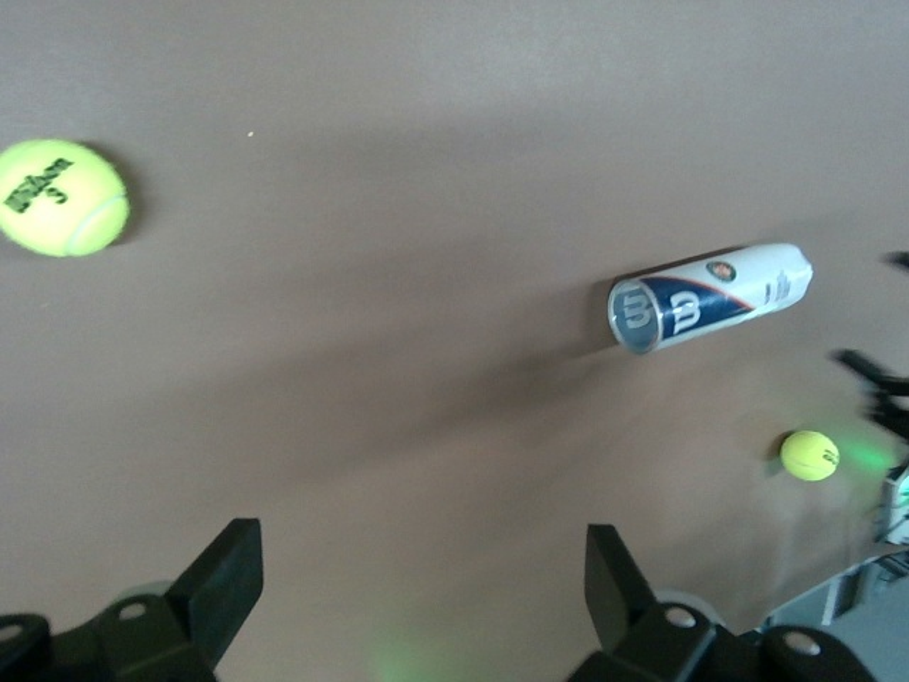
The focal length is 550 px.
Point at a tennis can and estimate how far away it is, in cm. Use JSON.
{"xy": [710, 294], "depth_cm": 52.7}
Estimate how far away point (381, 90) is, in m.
0.41
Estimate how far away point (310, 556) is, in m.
0.53
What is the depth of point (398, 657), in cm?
61.8
